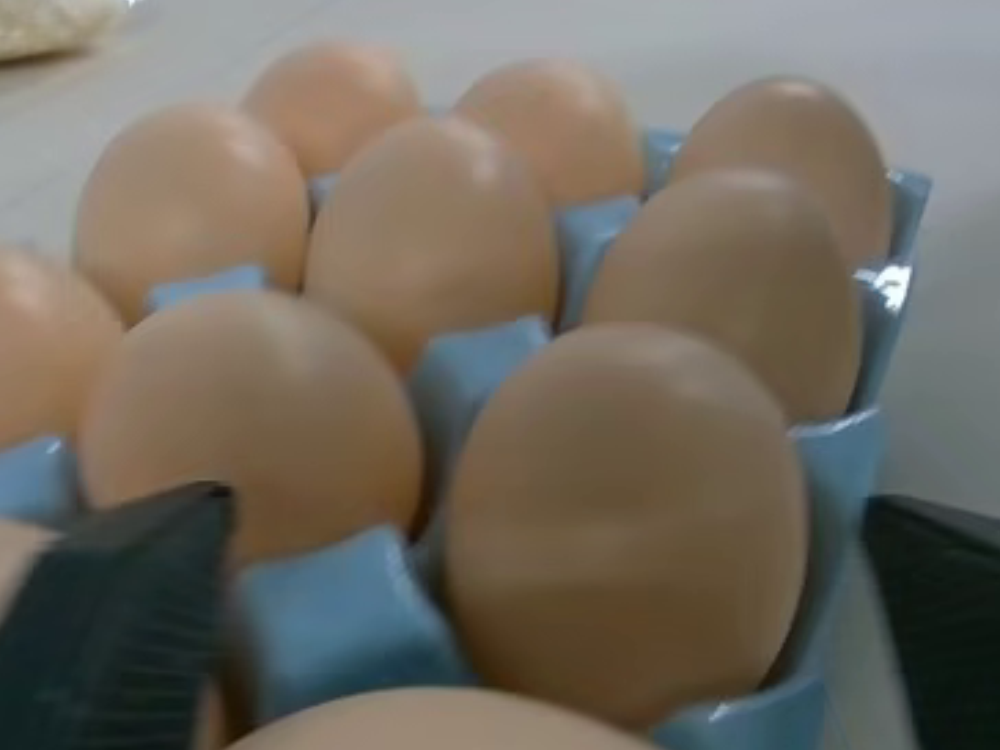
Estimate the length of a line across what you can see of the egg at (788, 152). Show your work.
Actual span ~ 3.7 cm
Edges: (705, 113), (892, 201)
Span in pixels = sqrt((892 - 705)**2 + (201 - 113)**2) = 207 px
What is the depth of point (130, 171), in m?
0.177
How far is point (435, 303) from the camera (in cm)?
16.6
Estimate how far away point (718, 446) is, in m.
0.109
